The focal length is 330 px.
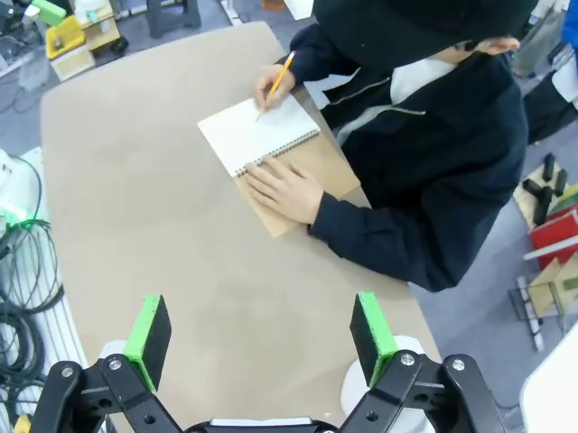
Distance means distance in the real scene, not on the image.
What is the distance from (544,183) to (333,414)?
233.8 cm

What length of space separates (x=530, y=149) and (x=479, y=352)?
5.246 feet

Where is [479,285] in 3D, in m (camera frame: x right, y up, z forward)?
(1.040, -0.333, 1.573)

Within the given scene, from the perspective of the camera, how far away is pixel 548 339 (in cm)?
153.7

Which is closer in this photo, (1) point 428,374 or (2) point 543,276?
(1) point 428,374

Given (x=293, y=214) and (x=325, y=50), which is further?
(x=325, y=50)

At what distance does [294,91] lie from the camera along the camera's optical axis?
673 mm

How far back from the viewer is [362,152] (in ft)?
2.106

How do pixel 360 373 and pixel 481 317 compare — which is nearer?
pixel 360 373

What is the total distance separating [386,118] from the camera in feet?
1.785

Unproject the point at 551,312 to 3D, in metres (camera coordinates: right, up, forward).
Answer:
(1.471, -0.494, 1.373)

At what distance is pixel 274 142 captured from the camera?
2.049ft

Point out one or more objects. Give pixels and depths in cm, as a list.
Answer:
- notebook (257, 134): 62.5 cm

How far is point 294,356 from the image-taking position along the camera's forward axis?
0.517 metres

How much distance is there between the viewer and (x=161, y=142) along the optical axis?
593 millimetres

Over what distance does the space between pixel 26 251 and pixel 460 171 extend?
93.1 cm

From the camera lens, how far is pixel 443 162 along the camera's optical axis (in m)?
0.483

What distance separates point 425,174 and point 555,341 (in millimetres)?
2012
